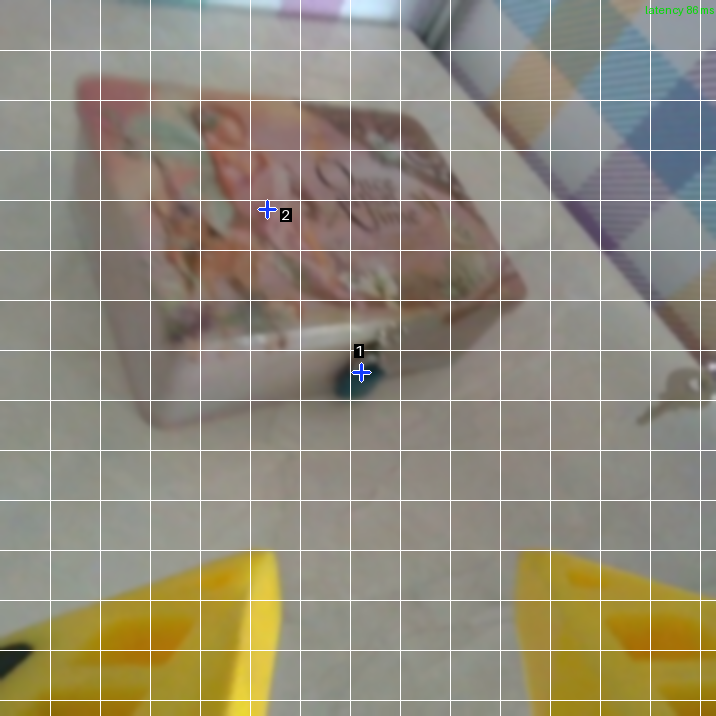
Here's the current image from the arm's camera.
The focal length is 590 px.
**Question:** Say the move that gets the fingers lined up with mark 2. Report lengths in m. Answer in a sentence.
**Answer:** Lining the jaws up with mark 2 requires a translation of 0.068 metres left and 0.006 metres up.

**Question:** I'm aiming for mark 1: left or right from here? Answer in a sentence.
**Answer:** With respect to the fingers, mark 1 is located on the left.

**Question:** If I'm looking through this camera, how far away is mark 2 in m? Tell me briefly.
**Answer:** Along the camera's viewing axis, mark 2 is 0.319 metres out.

